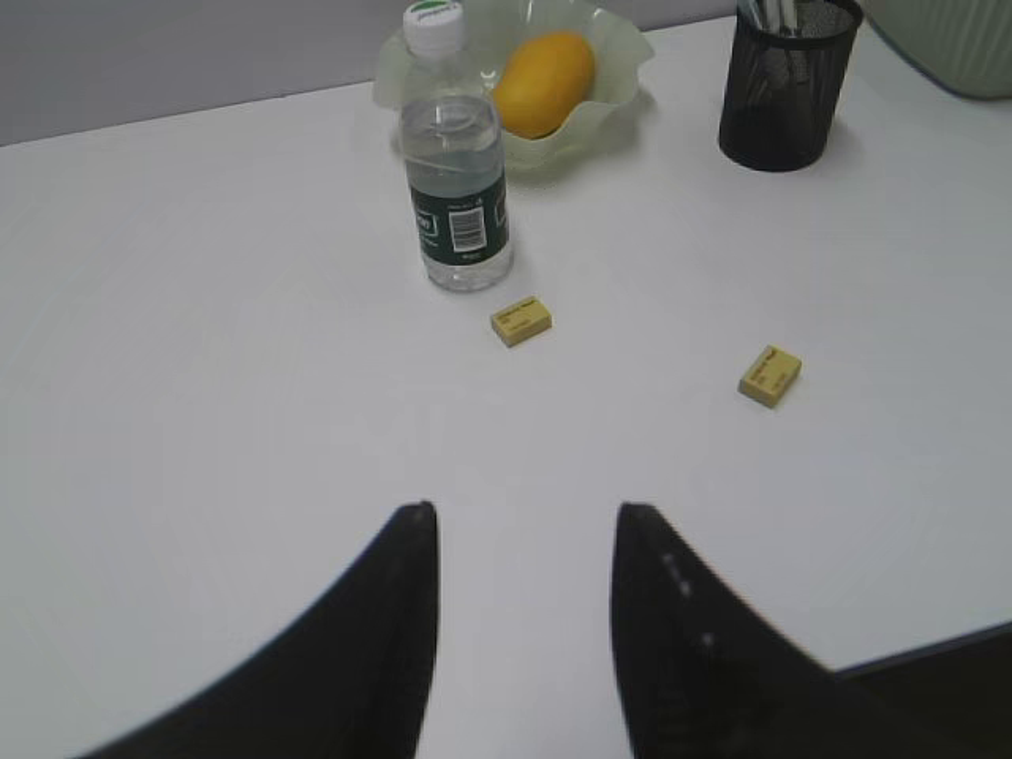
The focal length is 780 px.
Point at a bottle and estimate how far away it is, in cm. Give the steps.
Position in the image: (451, 133)
Edges: (403, 150), (500, 139)
Span in the image = sqrt((500 - 403)^2 + (150 - 139)^2) = 98 px
Real span ≈ 5.5 cm
Distance = focal length * real span / span in the image = 780 * 5.5 / 98 = 43.8 cm
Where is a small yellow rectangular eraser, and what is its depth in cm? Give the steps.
Position in the image: (775, 370)
Edges: (754, 364), (786, 388)
Span in the image = sqrt((786 - 754)^2 + (388 - 364)^2) = 40 px
Real span ≈ 2.1 cm
Distance = focal length * real span / span in the image = 780 * 2.1 / 40 = 41.0 cm
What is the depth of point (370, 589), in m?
0.091
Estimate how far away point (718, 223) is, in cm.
53.7
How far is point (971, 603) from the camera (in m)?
0.349
